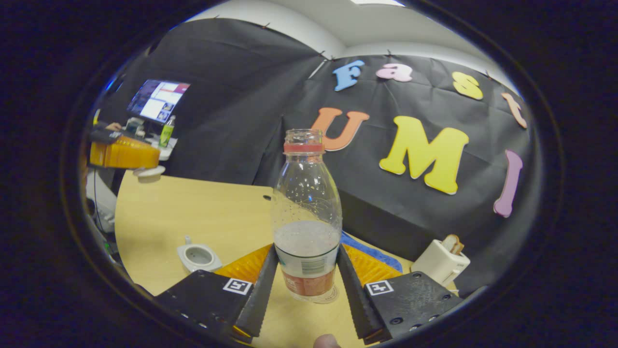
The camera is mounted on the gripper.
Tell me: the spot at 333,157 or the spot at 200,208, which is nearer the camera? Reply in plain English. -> The closer one is the spot at 200,208.
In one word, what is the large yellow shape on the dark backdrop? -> Letter
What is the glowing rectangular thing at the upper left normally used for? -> Displaying a computer's output
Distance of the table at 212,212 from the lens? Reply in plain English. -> I'd estimate 430 millimetres.
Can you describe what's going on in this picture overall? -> A gripper with two black jaws is holding a clear plastic bottle above a light yellowish tabletop, seen through a round fisheye view. Behind it, black fabric is hung up and decorated with colourful letters. A lit screen and some other items can be seen off to the left.
